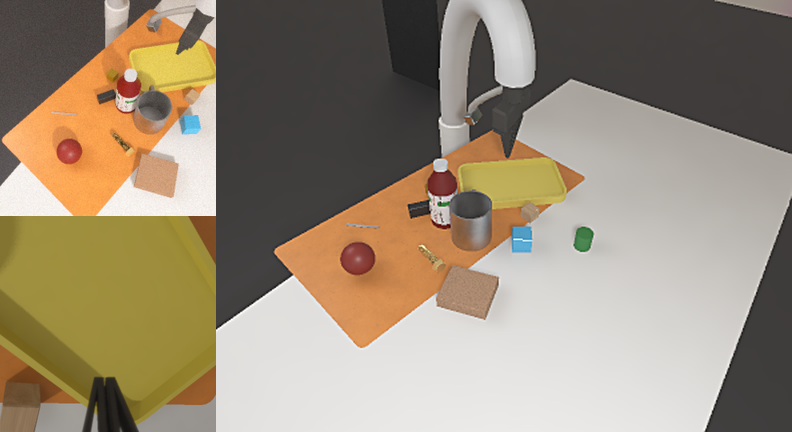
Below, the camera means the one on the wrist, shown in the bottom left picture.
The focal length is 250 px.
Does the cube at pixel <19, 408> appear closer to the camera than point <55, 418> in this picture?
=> yes
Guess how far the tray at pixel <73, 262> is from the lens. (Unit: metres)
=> approximately 0.184 metres
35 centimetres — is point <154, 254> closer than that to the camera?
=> yes
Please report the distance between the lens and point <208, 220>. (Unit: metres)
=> approximately 0.203 metres
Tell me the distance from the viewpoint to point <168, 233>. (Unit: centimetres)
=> approximately 19.5 centimetres
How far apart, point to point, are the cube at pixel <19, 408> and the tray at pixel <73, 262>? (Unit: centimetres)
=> approximately 12.4 centimetres
